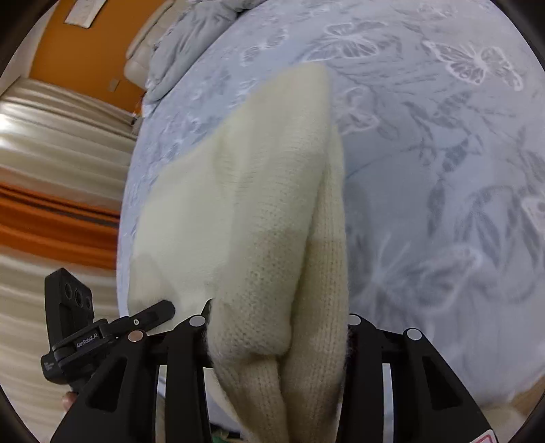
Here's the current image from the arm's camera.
Query: Camera distance of pixel column 190, row 335?
Result: 2.8 inches.
Query: Camera distance of pixel column 289, row 291?
Result: 3.0 inches.
Query: Camera distance of pixel column 112, row 291?
Result: 42.5 inches.
Query: Camera distance of pixel column 287, row 334?
Result: 2.8 inches.
